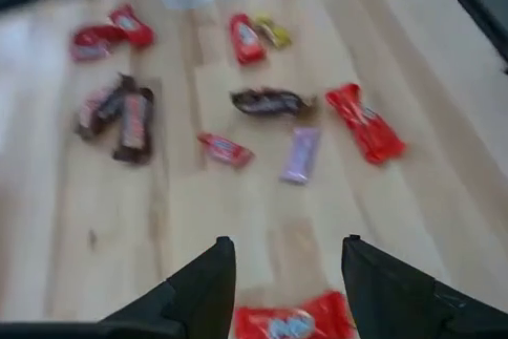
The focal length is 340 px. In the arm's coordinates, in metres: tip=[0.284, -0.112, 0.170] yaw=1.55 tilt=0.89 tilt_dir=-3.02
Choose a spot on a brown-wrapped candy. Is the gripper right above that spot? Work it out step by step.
Brown-wrapped candy: pixel (267, 101)
Spot straight below the gripper: (313, 328)
Offset right in the image ≈ -0.028 m
Offset up in the image ≈ 0.215 m
Image right, in the arm's axes = (cos(yaw), sin(yaw)) = (cos(1.55), sin(1.55)) = (0.021, 1.000)
Image up, in the arm's axes = (-sin(yaw), cos(yaw)) = (-1.000, 0.021)
Move = offset right · image right + offset up · image up = -0.028 · (0.021, 1.000) + 0.215 · (-1.000, 0.021) = (-0.216, -0.023) m
Target = tip + move = (0.284, -0.112) + (-0.216, -0.023) = (0.068, -0.135) m
Length of the move = √((-0.216)² + (-0.023)²) = 0.217 m
Lined up (within 0.02 m)? 0.217 ≥ 0.02, so no
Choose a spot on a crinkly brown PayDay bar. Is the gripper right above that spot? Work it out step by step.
Crinkly brown PayDay bar: pixel (133, 150)
Spot straight below the gripper: (313, 328)
Offset right in the image ≈ -0.173 m
Offset up in the image ≈ 0.180 m
Image right, in the arm's axes = (cos(yaw), sin(yaw)) = (cos(1.55), sin(1.55)) = (0.021, 1.000)
Image up, in the arm's axes = (-sin(yaw), cos(yaw)) = (-1.000, 0.021)
Move = offset right · image right + offset up · image up = -0.173 · (0.021, 1.000) + 0.180 · (-1.000, 0.021) = (-0.184, -0.169) m
Target = tip + move = (0.284, -0.112) + (-0.184, -0.169) = (0.100, -0.281) m
Length of the move = √((-0.184)² + (-0.169)²) = 0.250 m
Lined up (within 0.02 m)? 0.250 ≥ 0.02, so no
